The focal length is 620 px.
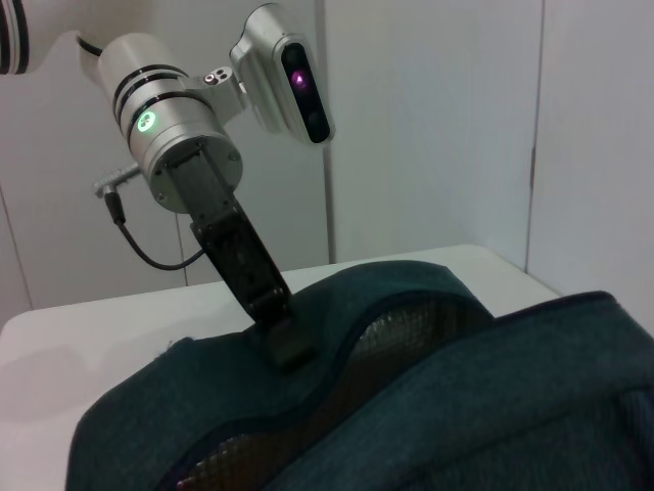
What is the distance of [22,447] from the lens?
20.22 inches

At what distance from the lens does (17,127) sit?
4.679ft

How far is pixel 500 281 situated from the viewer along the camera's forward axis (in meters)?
0.800

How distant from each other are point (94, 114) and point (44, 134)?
4.88 inches

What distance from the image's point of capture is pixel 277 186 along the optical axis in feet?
5.254

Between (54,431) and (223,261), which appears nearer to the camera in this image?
(223,261)

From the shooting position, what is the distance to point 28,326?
2.281 feet

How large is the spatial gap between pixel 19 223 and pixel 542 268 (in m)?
1.276

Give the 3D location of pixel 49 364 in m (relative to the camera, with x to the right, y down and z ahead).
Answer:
(-0.285, 0.118, 0.627)

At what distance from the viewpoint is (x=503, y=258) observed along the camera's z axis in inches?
33.29

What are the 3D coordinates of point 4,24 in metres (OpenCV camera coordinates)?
(-0.223, -0.151, 0.421)

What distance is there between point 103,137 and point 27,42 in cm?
109.5

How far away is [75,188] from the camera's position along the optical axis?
1514mm

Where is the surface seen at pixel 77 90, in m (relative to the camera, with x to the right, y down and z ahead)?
(-0.583, -0.355, 1.418)

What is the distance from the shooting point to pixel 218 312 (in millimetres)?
723

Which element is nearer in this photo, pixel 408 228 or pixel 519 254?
pixel 519 254

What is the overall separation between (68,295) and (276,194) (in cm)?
59.8

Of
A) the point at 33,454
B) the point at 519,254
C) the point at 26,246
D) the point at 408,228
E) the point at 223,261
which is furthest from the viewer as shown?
the point at 26,246

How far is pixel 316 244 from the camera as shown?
5.576 feet

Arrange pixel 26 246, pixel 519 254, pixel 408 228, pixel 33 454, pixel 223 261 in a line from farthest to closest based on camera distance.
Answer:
pixel 26 246
pixel 408 228
pixel 519 254
pixel 33 454
pixel 223 261

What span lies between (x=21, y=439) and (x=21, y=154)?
1.106 meters

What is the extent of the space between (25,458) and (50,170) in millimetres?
1127
